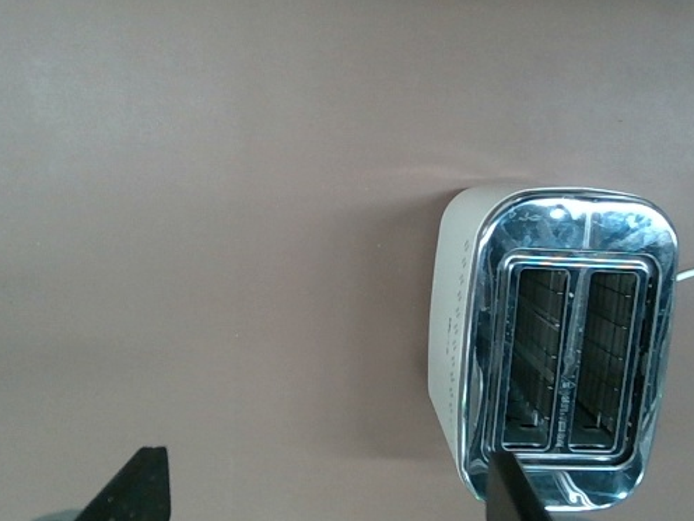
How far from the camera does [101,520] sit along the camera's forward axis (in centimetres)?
11.5

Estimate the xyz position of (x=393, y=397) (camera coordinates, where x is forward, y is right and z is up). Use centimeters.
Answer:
(58.3, 5.1, -14.8)

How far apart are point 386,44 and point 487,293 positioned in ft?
0.926

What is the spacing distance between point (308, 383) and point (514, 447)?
9.52 inches

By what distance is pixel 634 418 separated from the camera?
1.319 ft

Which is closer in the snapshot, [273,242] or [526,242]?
[526,242]

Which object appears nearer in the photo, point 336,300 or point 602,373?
point 602,373

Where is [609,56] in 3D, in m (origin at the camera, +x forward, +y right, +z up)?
(0.531, 0.263, 0.204)

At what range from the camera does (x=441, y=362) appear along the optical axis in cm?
48.5

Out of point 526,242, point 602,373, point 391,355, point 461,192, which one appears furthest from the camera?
point 391,355

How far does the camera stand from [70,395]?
1.901ft

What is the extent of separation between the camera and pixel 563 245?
375mm

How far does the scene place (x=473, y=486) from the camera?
1.341ft

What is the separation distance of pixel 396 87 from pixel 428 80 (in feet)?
0.107

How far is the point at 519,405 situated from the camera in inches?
17.76

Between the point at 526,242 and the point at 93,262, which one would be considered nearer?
the point at 526,242

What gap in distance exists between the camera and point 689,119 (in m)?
0.540

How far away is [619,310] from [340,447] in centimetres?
32.9

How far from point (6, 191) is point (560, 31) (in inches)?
22.49

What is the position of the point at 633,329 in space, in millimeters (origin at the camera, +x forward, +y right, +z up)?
(394, 214, -52)

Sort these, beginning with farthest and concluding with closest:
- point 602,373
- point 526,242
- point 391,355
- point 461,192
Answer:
1. point 391,355
2. point 461,192
3. point 602,373
4. point 526,242

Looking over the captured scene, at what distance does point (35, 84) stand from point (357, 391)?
44.3 cm

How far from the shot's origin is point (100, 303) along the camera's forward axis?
0.565 metres
